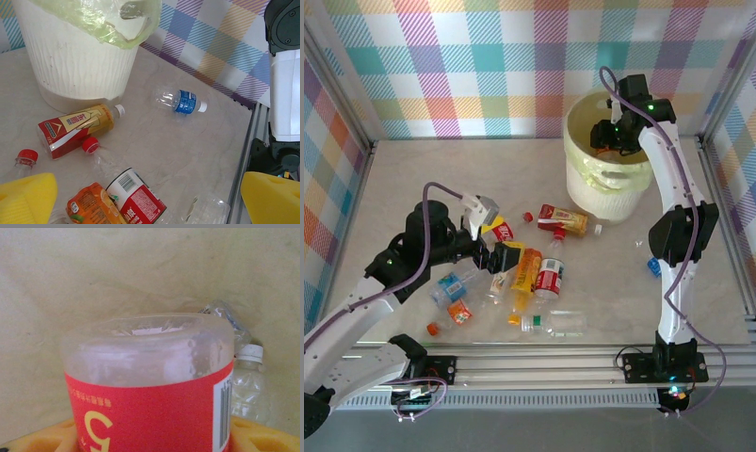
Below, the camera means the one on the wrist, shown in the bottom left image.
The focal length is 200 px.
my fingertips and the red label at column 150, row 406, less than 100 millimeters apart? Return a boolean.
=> True
